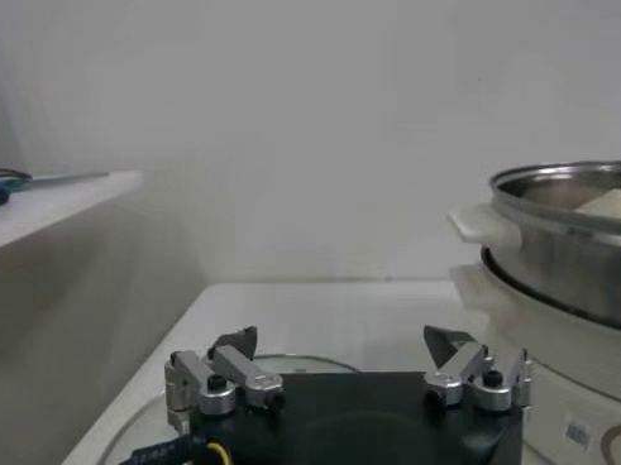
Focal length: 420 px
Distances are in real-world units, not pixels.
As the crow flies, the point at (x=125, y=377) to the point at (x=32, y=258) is 291 mm.
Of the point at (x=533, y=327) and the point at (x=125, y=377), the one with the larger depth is the point at (x=125, y=377).
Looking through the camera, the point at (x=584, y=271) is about 269 mm away.
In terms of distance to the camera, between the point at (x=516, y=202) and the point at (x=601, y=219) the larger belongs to the point at (x=516, y=202).
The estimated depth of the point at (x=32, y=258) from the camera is 780 mm.
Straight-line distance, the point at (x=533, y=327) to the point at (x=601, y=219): 104 mm.
